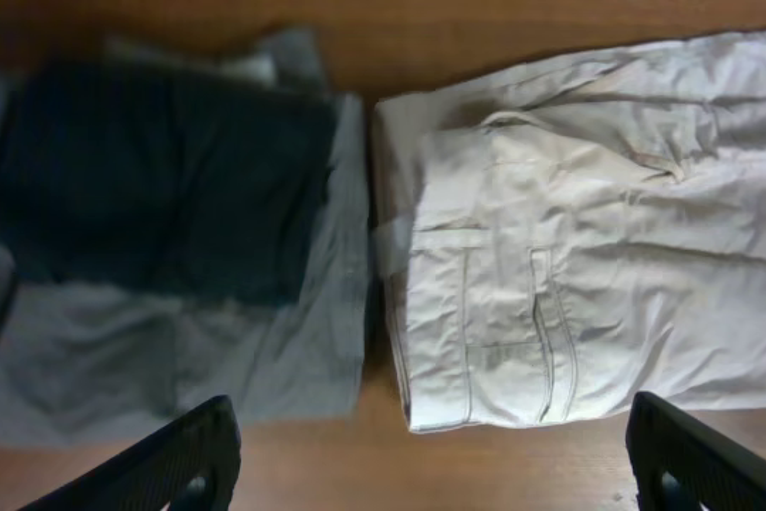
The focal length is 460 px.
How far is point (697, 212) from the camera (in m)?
0.335
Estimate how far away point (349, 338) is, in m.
0.304
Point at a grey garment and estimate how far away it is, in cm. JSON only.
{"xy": [115, 356], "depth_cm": 28.4}
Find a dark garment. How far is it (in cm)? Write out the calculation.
Pixel: (162, 163)
Edges: (147, 290), (171, 72)
Size in the image = sqrt((171 - 147)^2 + (290 - 72)^2) = 219 px
Real size: about 13.3 cm
Distance from the camera = focal length * real size / size in the image = 460 * 13.3 / 219 = 27.9 cm
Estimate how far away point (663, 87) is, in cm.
35.1
